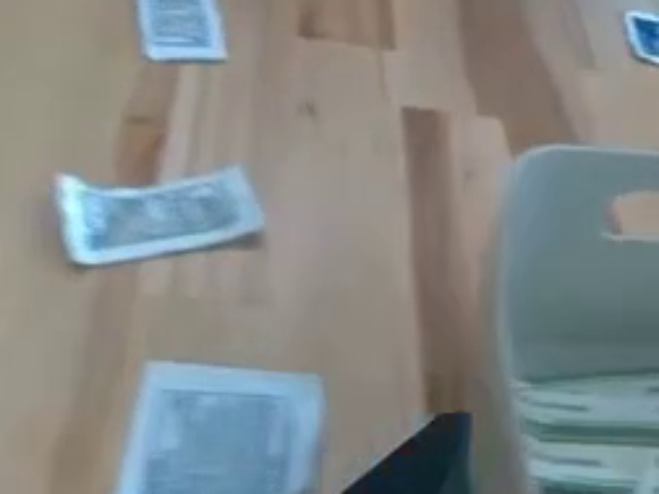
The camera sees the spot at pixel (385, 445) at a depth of 9.7 inches.
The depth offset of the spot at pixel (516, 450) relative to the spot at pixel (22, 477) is -1.7 inches.
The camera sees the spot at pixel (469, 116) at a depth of 14.3 inches.
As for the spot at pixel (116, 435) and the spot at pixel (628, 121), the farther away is the spot at pixel (628, 121).
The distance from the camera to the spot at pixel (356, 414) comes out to 10.0 inches.
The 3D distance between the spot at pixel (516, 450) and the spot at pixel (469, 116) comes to 8.0 inches.
